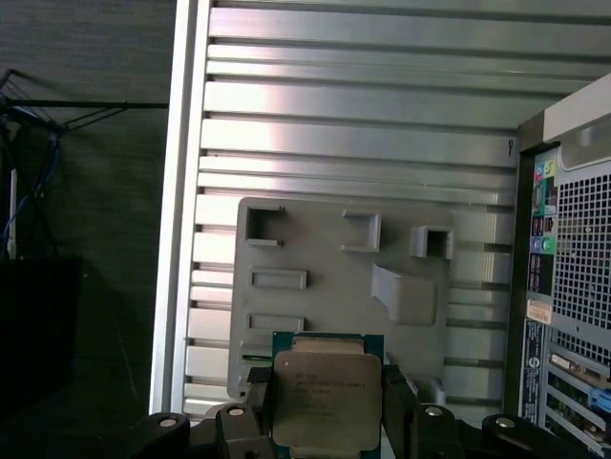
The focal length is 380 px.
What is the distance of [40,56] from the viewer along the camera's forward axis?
4.285ft

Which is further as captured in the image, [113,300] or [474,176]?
[113,300]

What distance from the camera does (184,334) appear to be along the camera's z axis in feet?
1.302

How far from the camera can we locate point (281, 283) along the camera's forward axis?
0.378 m

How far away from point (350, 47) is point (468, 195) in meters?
0.196

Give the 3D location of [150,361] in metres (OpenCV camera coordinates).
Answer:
(-0.510, 0.427, 1.254)

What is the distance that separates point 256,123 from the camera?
15.64 inches

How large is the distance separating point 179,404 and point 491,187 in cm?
39.4

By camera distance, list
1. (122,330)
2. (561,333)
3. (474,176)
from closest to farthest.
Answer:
(561,333), (474,176), (122,330)

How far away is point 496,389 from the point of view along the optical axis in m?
0.385

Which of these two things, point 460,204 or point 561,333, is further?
point 460,204

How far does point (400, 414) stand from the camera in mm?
122

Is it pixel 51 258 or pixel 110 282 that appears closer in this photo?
pixel 51 258

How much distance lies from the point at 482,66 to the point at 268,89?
22.3 cm

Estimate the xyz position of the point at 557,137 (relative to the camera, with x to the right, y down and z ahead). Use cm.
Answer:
(21.3, -8.1, 31.6)

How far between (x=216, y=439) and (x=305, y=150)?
0.326 meters

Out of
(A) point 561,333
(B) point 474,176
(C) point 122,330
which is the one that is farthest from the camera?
(C) point 122,330

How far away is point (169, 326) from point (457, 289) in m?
0.303

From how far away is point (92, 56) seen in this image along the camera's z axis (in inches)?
51.05

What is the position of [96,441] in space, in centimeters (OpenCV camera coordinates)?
(-69.9, 70.2, 126.6)

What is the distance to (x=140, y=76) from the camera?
1282 mm

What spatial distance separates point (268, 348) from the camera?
1.216 ft

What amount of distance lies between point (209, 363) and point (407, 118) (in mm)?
328
